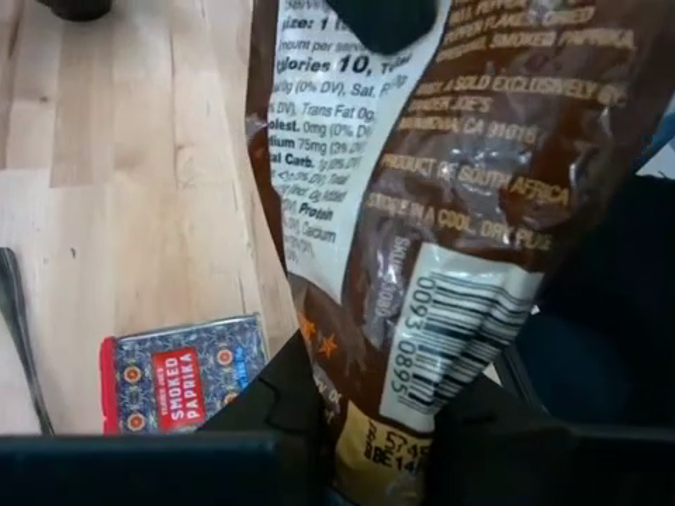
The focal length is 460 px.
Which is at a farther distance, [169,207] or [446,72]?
[169,207]

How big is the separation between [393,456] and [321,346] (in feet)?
0.061

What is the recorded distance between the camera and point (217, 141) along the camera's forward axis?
364 millimetres

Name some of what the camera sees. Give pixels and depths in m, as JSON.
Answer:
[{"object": "smoked paprika tin", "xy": [184, 371], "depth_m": 0.218}]

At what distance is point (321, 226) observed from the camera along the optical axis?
7.3cm

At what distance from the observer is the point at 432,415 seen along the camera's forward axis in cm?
6.3

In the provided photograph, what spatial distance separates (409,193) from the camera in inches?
2.45

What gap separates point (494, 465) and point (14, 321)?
29.3cm

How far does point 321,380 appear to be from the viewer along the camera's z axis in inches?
2.87

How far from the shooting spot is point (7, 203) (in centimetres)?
29.7

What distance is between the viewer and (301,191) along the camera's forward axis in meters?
0.077

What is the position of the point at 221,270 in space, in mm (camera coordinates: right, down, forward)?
(-78, 12, 301)

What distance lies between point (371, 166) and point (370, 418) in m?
0.036

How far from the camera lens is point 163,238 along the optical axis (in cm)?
30.6

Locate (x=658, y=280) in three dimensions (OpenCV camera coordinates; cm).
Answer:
(42.3, 3.6, 62.6)

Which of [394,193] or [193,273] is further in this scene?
[193,273]

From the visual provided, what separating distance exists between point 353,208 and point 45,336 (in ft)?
0.859

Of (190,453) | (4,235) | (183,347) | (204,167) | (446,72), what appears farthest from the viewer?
(204,167)
